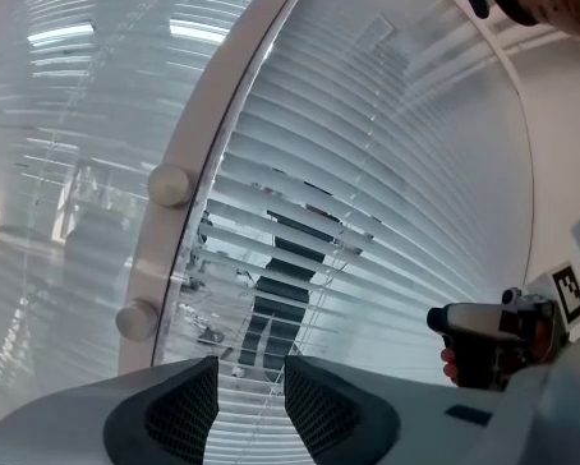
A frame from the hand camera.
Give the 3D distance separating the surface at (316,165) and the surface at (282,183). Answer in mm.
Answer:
42 millimeters
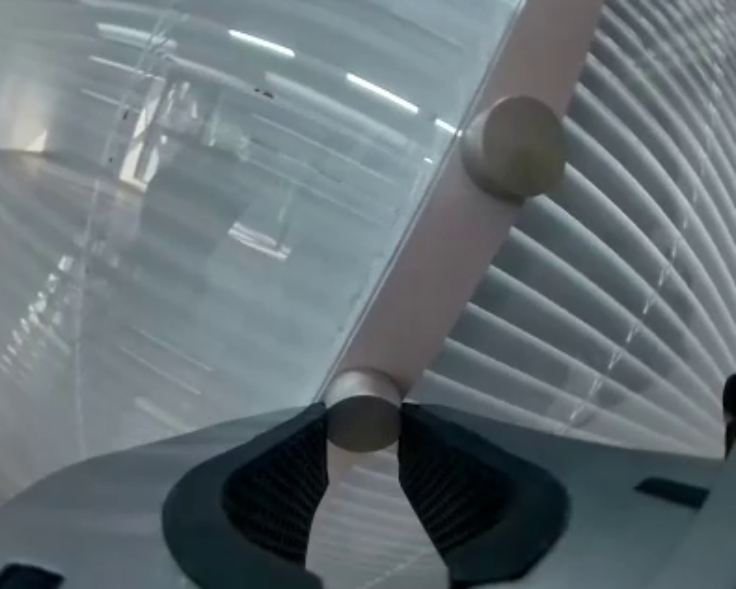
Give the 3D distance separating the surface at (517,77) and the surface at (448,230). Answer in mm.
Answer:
72 millimeters
